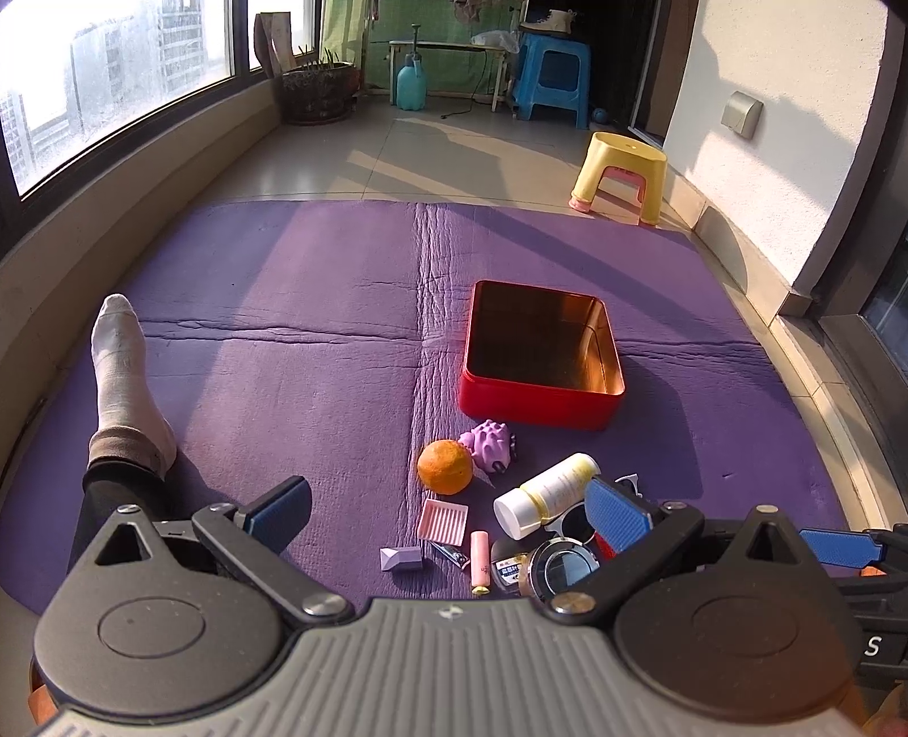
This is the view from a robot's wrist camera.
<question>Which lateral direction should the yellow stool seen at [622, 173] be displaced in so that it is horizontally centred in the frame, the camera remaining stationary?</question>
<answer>left</answer>
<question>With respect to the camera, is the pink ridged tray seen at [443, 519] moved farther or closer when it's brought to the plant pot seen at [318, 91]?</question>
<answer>farther</answer>
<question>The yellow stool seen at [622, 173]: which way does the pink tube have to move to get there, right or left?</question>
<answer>right</answer>
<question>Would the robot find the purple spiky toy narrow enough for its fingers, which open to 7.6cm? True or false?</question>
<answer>true</answer>
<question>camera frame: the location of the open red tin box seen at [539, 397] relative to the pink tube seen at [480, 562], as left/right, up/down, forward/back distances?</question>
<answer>6.8cm to the right, 14.7cm up, 8.7cm forward</answer>
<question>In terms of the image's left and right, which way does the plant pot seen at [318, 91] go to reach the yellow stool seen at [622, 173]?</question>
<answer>right</answer>
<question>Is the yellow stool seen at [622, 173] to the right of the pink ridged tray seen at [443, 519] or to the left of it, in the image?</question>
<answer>right</answer>
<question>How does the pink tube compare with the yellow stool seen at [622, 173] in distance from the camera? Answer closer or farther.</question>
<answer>closer</answer>
